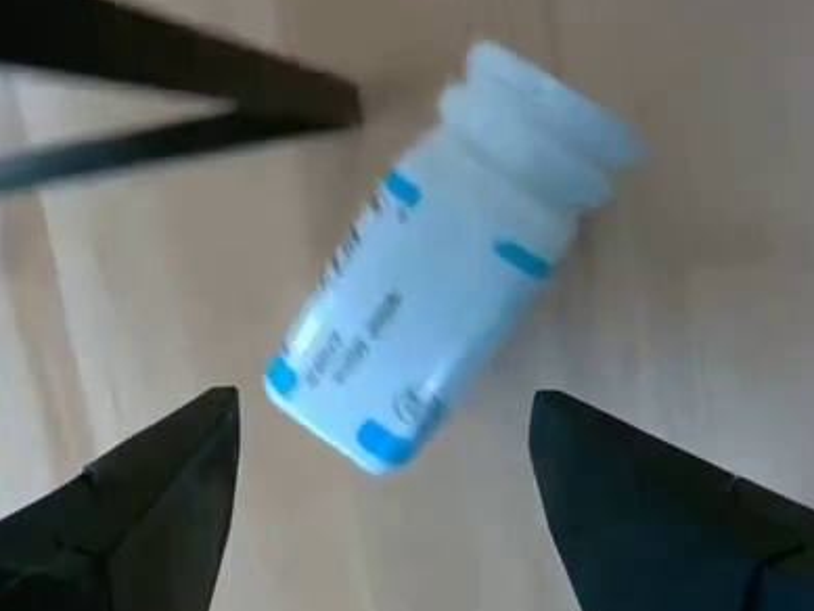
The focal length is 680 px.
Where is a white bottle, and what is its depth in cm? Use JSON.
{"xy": [450, 250], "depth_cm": 12.3}
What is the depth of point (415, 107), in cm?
16.8
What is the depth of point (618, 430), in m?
0.089
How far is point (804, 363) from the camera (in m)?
0.153
